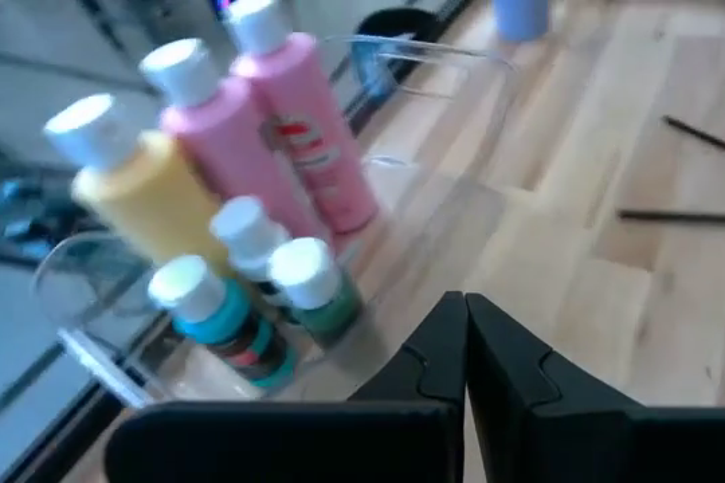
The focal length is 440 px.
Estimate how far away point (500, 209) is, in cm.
33.2
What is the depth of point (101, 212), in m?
0.202
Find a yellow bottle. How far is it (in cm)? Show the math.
Position in the image: (136, 185)
Endpoints: (113, 228), (179, 148)
Span in pixels = sqrt((179 - 113)**2 + (228 - 148)**2) = 104 px
Real span ~ 4.9 cm
Distance from the camera = focal length * real span / span in pixels = 440 * 4.9 / 104 = 20.7 cm
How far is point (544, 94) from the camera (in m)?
0.413
